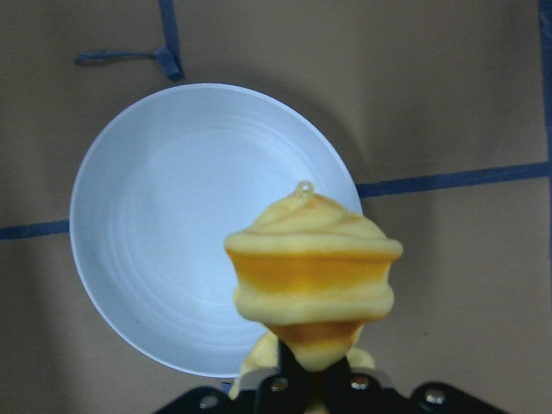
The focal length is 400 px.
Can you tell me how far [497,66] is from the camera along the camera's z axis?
0.849ft

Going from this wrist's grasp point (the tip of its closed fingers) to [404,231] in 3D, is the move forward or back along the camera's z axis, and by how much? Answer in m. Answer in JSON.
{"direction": "forward", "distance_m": 0.122}

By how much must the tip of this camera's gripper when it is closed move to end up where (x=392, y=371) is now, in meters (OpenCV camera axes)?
(0.074, 0.065, 0.140)

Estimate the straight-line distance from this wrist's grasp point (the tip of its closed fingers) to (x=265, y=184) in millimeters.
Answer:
145

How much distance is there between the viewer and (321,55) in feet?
0.88

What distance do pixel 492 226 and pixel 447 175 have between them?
0.05m

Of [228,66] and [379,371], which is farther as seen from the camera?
[228,66]

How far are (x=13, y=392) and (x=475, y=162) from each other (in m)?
0.41

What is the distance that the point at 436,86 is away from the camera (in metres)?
0.26

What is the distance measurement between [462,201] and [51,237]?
30.4 centimetres

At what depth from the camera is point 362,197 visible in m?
0.28

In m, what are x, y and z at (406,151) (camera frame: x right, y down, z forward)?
(0.088, -0.038, 0.273)

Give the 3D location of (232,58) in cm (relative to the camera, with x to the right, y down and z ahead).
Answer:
(-3.1, -10.2, 27.4)

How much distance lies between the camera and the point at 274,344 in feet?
0.48

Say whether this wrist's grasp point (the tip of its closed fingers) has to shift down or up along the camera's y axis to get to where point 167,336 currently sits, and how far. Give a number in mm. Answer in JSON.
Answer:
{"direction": "down", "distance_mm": 38}

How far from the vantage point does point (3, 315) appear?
32.4cm

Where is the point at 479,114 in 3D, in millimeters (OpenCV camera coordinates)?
(133, -61, 264)

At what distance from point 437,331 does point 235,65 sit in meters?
0.24

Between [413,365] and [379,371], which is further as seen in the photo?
[413,365]

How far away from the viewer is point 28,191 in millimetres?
304

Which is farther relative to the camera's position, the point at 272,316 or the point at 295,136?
the point at 295,136

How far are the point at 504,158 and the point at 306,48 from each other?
151 mm

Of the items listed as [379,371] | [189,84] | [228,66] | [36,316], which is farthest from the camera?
[36,316]

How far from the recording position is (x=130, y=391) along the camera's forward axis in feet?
1.06

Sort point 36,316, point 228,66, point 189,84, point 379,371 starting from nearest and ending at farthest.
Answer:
point 379,371 < point 189,84 < point 228,66 < point 36,316

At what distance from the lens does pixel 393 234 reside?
0.28m
